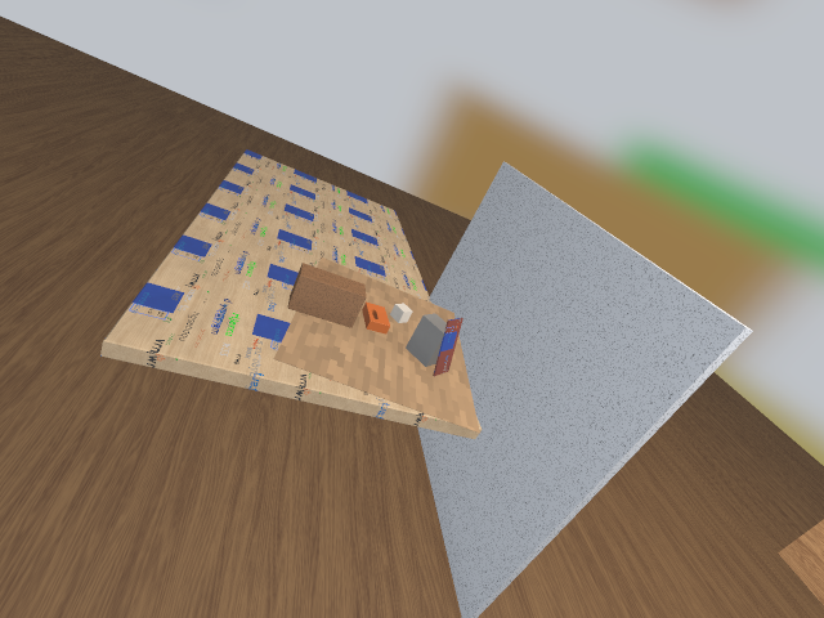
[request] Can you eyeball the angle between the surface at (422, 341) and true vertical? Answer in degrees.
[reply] 0°
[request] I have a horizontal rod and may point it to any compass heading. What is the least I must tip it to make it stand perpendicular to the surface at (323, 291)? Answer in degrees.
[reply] 1°
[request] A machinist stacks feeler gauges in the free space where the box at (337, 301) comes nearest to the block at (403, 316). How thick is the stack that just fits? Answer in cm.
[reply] 10.7 centimetres
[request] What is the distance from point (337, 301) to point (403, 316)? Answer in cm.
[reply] 18.5 centimetres
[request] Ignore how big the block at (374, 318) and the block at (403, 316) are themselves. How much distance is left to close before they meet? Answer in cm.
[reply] 2.7 centimetres
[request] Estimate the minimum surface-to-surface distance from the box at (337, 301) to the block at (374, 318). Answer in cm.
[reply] 2.9 centimetres
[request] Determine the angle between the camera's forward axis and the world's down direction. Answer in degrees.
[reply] 66°
